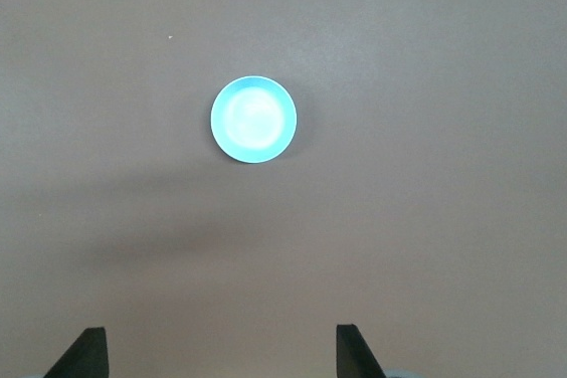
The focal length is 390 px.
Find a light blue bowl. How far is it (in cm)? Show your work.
Location: (252, 123)
Edge pixels: (253, 75), (253, 162)
Span in the image = 162 − 75 = 87 px
Physical span ≈ 12.4 cm
Depth = focal length × physical span / span in the image = 390 × 12.4 / 87 = 55.6 cm
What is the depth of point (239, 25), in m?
0.563
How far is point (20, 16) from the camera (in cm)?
56.6
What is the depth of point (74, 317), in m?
0.656
